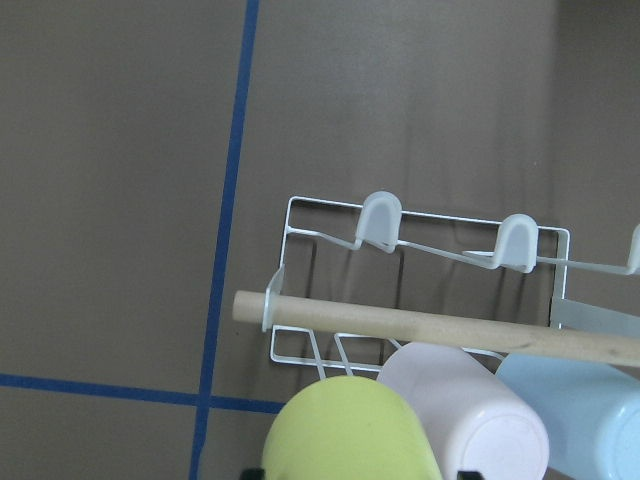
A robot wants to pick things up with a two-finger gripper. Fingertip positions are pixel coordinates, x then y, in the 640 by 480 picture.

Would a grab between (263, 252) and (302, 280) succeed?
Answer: Yes

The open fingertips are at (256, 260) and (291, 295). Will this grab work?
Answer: Yes

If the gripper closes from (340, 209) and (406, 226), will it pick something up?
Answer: Yes

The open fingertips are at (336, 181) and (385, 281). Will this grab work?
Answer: Yes

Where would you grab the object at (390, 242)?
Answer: [[334, 219], [408, 227]]

